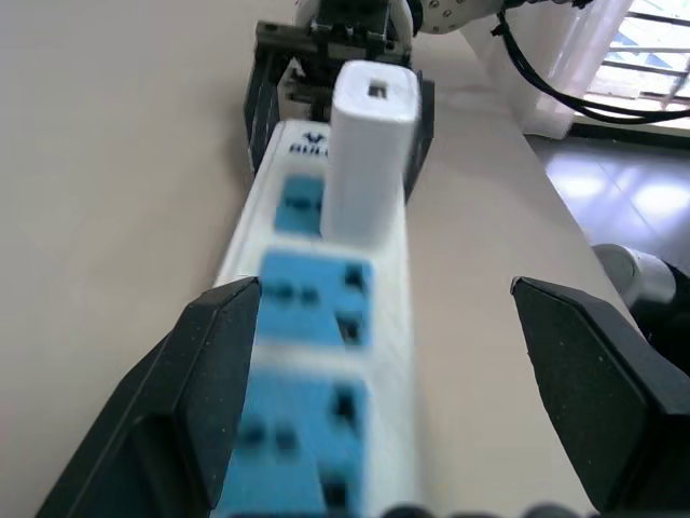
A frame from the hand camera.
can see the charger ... Yes
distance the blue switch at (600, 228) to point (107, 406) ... No blue switch in this image
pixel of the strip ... (325, 313)
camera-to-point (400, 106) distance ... 109mm
